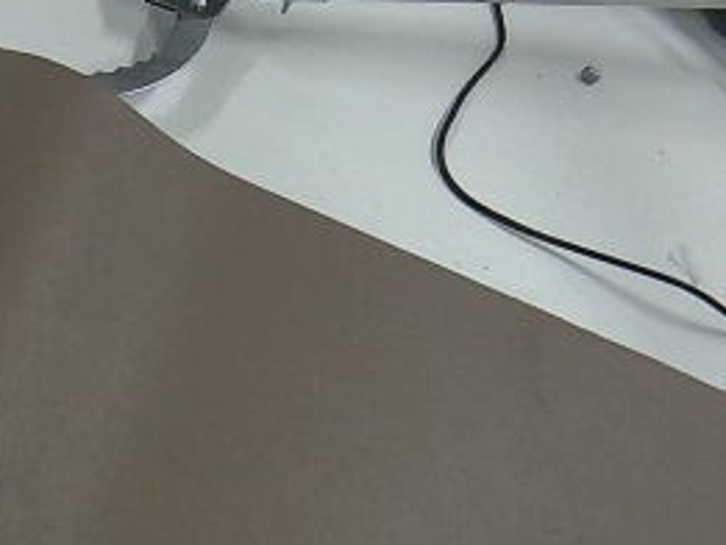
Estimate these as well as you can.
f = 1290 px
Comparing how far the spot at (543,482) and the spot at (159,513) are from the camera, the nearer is the spot at (159,513).
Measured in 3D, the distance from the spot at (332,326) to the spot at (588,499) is 8.1 centimetres.
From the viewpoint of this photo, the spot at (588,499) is 35.2 centimetres away.
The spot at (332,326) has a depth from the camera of 34.7 centimetres.
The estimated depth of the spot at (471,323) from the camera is 37.1 centimetres.
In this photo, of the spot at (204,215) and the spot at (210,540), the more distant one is the spot at (204,215).
